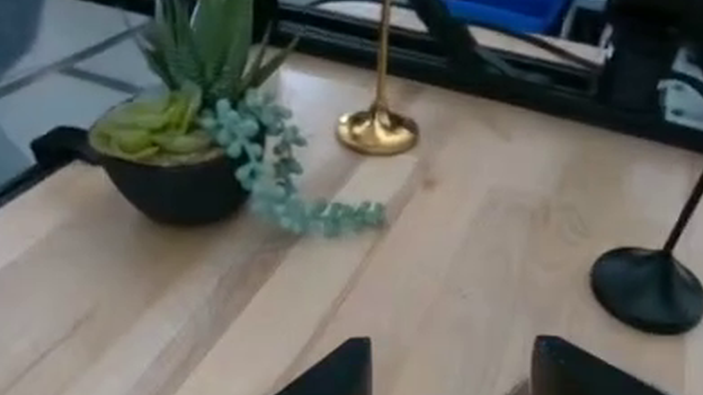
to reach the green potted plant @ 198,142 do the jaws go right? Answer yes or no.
no
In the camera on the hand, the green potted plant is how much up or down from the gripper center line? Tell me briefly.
Jog 0.5 cm up.
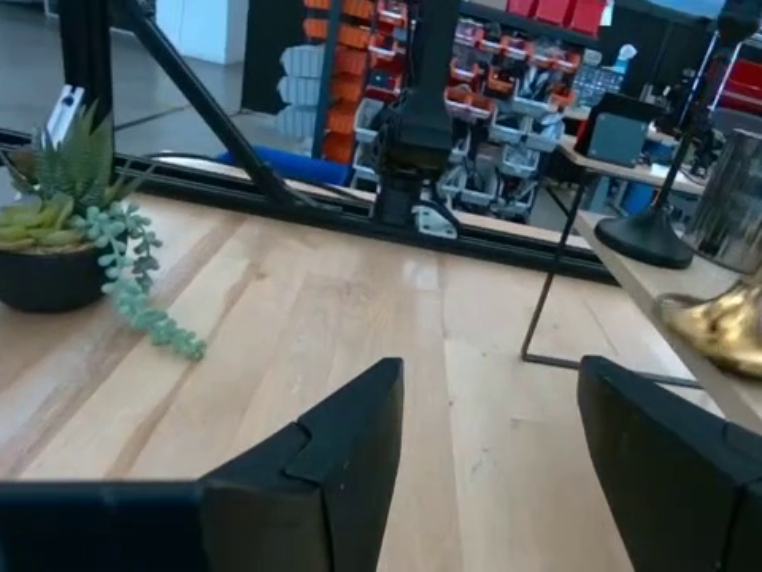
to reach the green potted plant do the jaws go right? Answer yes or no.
no
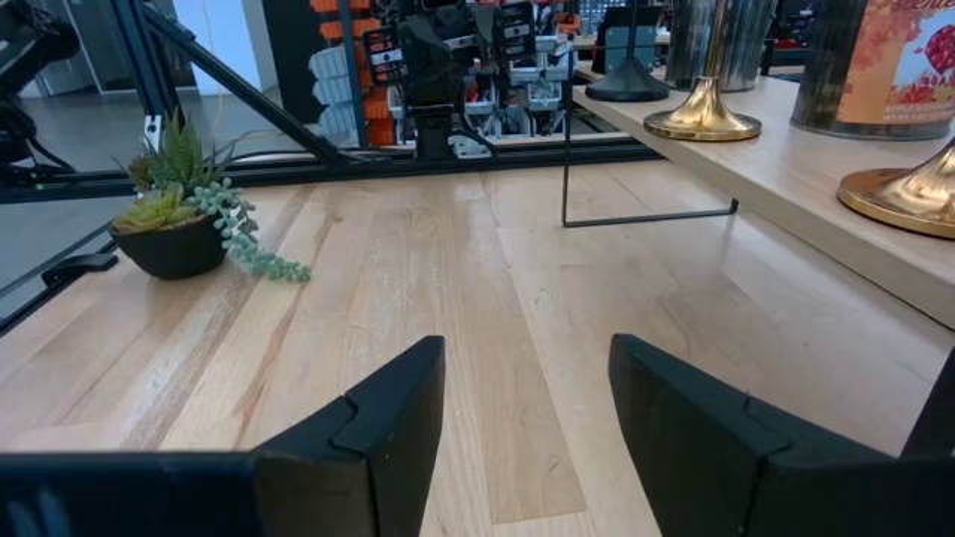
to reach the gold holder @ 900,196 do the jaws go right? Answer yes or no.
yes
